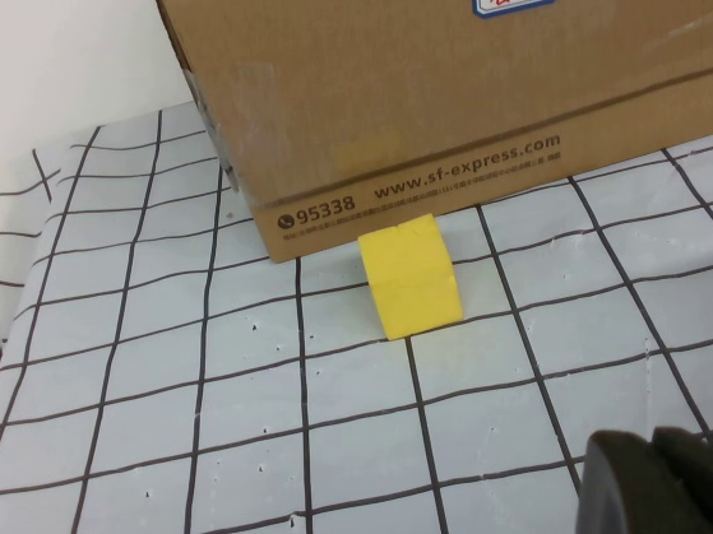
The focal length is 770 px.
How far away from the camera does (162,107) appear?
1.981ft

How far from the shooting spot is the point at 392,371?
34.8cm

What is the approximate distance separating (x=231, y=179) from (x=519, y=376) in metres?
0.18

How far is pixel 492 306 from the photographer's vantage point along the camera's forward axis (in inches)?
14.35

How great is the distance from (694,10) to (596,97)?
0.06 metres

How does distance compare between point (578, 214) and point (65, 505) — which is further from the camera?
point (578, 214)

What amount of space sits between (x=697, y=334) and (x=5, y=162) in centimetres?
51.6

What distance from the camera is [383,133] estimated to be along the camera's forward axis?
0.38 meters

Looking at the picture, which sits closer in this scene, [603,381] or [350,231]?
[603,381]

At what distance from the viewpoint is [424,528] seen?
0.935 feet

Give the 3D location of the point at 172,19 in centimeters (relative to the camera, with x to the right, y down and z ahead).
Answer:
(-7.6, -10.2, 32.1)

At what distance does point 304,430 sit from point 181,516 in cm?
6.1

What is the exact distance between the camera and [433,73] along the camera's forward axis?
362 millimetres

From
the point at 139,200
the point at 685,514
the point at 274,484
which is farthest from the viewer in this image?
the point at 139,200

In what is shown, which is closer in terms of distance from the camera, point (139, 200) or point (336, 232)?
point (336, 232)

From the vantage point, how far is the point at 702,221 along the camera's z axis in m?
0.38

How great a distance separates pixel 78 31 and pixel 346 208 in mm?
279

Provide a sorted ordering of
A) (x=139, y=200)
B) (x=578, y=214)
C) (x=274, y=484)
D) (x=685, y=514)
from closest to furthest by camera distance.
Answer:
(x=685, y=514) → (x=274, y=484) → (x=578, y=214) → (x=139, y=200)

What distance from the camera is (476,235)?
1.340 feet

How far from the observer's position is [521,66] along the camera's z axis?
370mm

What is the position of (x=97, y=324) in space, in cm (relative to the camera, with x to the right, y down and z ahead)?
(-14.2, 3.1, 41.9)

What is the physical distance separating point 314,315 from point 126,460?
11.2 centimetres

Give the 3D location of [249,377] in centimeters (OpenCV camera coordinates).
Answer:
(-5.1, 5.3, 36.4)
